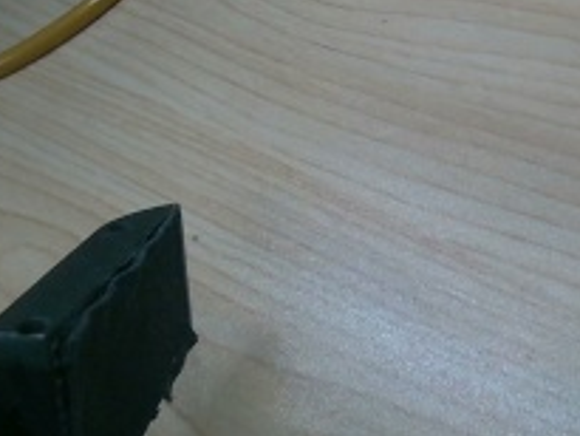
How much distance separates the camera from the spot at (374, 304), in mm? Leave out the unit. Answer: 114
How much distance separates the camera from the spot at (575, 1), in mm? Leave out the unit. Answer: 132
How much distance separates the camera from the spot at (437, 9), in mm? Leave out the unit. Answer: 142
How much distance separates the camera from the spot at (97, 250), in mm? Leave out the unit. Answer: 82
How much distance separates the camera from the spot at (199, 267), in mm? Leave out the unit. Answer: 129
